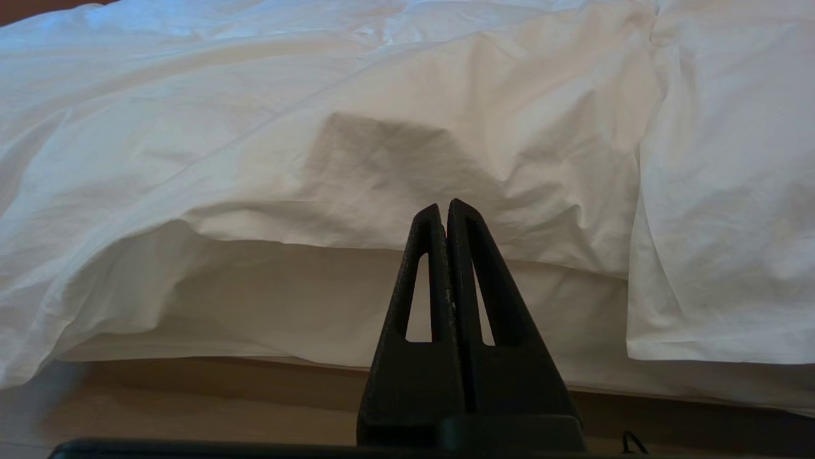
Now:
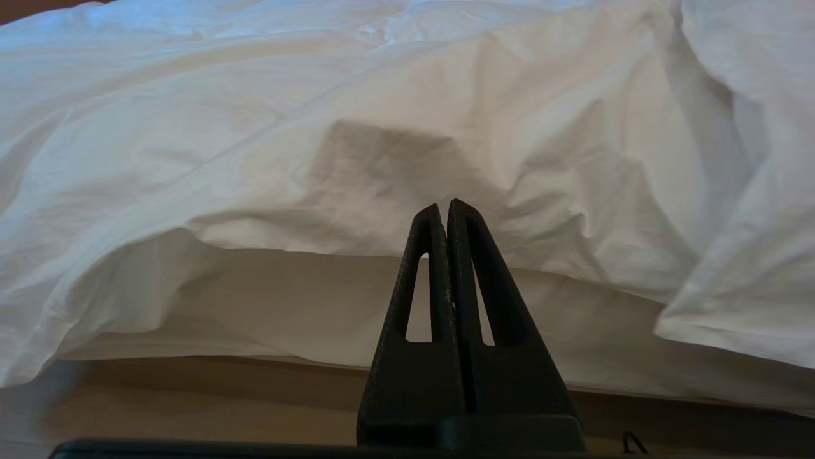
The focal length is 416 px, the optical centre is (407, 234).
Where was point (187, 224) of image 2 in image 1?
[184, 216]
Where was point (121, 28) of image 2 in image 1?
[119, 33]
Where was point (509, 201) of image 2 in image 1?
[505, 192]
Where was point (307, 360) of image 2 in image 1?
[306, 359]
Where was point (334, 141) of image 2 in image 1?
[330, 133]
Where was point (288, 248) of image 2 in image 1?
[285, 240]
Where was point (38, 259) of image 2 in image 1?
[36, 259]
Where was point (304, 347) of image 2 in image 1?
[303, 346]
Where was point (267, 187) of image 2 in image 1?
[263, 179]
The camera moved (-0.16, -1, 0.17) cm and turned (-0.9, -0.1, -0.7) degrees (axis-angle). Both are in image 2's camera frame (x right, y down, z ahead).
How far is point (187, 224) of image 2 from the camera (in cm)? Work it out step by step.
Match in image 1: (184, 216)
Lens distortion: small
With the camera's turn undone = (184, 216) rotated by (0.9, 0.1, 0.7) degrees = (185, 207)
Shift in y = 207 − 224 = -17 px
Pixels from centre = 207 − 234 = -27 px
Depth = (focal length × move down − pixels from centre × move ahead) / shift = (416 × (-1) − (-27) × 0.17) / (-17) = (-416 − (-4.59)) / (-17) = -411.41 / (-17) = 24.2 cm
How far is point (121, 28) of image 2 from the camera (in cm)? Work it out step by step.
Match in image 1: (119, 33)
Lens distortion: small
With the camera's turn undone = (119, 33) rotated by (0.9, 0.1, 0.7) degrees = (120, 22)
Shift in y = 22 − 28 = -6 px, too small to triangulate
Depth by eye ≈ 63.5 cm
